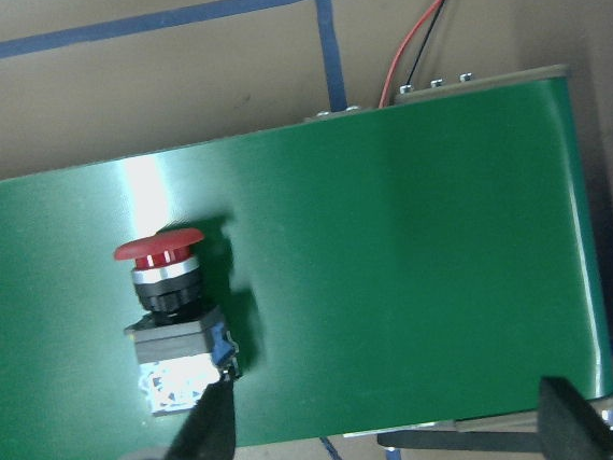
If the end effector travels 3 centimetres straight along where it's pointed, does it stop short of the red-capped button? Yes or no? yes
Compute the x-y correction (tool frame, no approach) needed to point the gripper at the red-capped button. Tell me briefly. You'd go 9.4 centimetres left and 3.3 centimetres up.
